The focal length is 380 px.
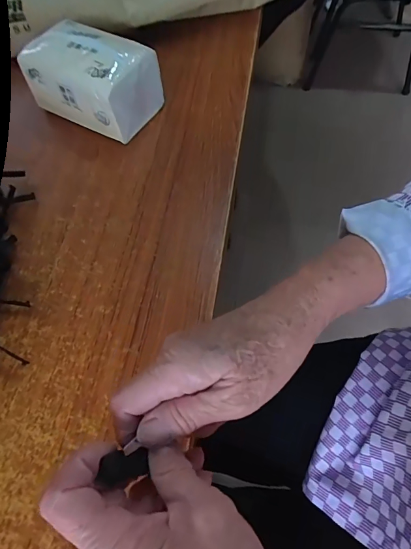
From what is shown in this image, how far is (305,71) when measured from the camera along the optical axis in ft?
4.42

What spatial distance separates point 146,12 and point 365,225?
0.45 m

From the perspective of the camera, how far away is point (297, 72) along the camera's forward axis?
52.98 inches

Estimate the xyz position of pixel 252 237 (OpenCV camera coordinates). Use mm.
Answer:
(129, -102, 1045)

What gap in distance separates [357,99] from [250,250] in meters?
0.78

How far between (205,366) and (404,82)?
1465 mm

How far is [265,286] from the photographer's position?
3.401ft

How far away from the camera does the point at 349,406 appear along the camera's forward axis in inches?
13.93

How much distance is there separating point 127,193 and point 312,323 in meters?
0.26

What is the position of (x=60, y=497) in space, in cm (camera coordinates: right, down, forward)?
(-6.7, 10.3, 17.4)

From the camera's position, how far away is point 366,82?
132.9 centimetres

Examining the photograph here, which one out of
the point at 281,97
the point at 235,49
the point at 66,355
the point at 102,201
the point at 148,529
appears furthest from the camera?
the point at 281,97

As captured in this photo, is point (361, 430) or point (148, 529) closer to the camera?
point (148, 529)

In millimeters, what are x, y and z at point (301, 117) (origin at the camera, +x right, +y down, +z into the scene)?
(375, -612, 1473)

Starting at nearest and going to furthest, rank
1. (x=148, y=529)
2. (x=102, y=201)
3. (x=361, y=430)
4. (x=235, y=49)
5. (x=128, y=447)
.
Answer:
(x=148, y=529) → (x=128, y=447) → (x=361, y=430) → (x=102, y=201) → (x=235, y=49)

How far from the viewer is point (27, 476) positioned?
0.28 metres

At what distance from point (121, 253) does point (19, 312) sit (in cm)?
10.4

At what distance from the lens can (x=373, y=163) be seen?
1.63 m

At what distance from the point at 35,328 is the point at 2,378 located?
46mm

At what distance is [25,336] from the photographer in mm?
327

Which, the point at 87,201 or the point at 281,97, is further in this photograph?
the point at 281,97

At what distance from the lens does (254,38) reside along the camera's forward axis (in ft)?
1.74

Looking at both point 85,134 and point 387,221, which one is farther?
point 85,134
